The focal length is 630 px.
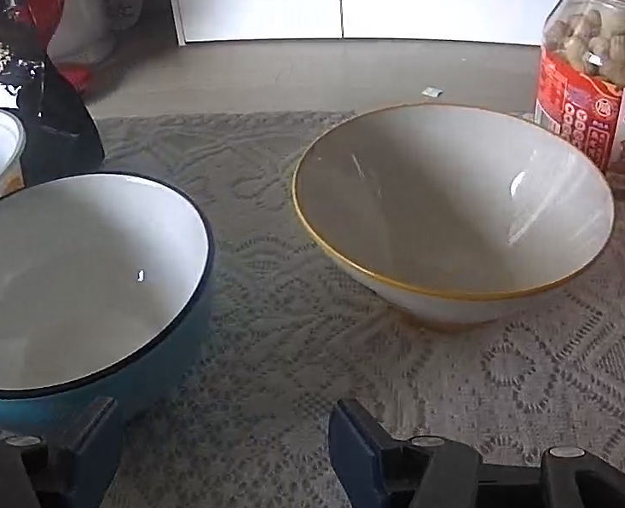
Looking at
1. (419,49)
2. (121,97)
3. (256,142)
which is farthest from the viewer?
(419,49)

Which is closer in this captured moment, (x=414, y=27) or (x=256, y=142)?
(x=256, y=142)

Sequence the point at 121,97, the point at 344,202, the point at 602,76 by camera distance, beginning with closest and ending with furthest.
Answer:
the point at 344,202, the point at 602,76, the point at 121,97

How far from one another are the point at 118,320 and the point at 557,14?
0.35 metres

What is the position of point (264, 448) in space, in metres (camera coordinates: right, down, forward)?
(-0.020, 0.085, 0.270)

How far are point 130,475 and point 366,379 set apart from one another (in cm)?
11.7

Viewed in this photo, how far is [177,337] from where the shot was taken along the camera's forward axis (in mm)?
233

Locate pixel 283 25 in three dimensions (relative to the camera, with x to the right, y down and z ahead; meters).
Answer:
(-0.067, -0.618, 1.644)

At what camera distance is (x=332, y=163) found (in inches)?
13.01

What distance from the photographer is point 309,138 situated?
0.46m

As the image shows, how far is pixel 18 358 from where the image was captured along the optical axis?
11.84 inches

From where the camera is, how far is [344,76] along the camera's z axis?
149.3 cm

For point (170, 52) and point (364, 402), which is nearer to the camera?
point (364, 402)

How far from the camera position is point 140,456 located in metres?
0.27

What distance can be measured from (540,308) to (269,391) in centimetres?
15.0

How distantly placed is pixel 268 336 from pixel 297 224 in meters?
0.09

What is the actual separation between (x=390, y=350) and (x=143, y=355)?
135 millimetres

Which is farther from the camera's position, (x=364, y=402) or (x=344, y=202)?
(x=344, y=202)

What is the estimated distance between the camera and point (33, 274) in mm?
299

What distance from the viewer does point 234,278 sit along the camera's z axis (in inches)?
13.93

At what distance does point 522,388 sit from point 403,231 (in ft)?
0.38

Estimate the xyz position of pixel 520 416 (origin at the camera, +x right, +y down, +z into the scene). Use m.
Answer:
(0.097, 0.073, 0.275)

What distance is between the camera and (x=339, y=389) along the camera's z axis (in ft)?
0.96
